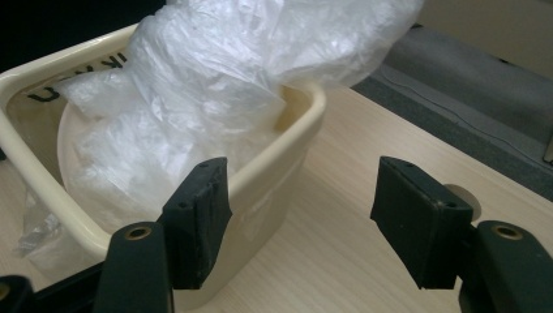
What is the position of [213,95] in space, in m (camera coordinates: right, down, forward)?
(-0.038, -0.037, 0.173)

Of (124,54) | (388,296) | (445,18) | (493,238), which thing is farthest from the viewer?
(445,18)

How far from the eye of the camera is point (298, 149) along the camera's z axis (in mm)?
166

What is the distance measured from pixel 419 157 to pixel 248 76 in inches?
10.87

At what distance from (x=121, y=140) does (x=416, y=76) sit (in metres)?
1.672

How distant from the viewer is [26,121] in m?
0.180

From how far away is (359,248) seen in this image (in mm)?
274

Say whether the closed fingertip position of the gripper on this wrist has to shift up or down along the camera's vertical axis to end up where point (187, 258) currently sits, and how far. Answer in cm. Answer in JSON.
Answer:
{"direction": "down", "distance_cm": 1.9}

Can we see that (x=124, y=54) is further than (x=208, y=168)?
Yes

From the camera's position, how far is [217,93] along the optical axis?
0.564 feet

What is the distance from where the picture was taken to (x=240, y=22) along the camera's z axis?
18.1 centimetres

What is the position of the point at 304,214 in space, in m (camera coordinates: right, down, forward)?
(0.029, 0.060, 0.292)

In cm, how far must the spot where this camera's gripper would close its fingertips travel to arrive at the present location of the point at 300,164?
8.7

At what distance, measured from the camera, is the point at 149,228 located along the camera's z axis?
6.5cm

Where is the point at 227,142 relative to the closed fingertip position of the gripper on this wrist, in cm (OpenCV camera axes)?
(-3.9, -1.5, 6.7)

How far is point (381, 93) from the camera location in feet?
4.637

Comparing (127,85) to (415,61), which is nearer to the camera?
(127,85)

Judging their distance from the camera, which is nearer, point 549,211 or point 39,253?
point 39,253

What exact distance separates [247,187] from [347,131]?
0.265 m

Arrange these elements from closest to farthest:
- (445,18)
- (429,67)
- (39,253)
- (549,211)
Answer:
(39,253) < (549,211) < (445,18) < (429,67)

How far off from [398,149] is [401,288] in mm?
175

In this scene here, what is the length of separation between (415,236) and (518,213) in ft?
1.110

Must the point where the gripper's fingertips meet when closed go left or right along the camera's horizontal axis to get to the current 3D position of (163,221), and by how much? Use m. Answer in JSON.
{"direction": "left", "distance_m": 0.036}

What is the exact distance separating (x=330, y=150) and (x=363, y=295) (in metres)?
0.166

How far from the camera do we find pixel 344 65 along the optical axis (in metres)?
0.178

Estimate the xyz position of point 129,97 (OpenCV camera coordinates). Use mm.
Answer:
(-91, -37, 176)

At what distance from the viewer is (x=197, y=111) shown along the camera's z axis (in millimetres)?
173
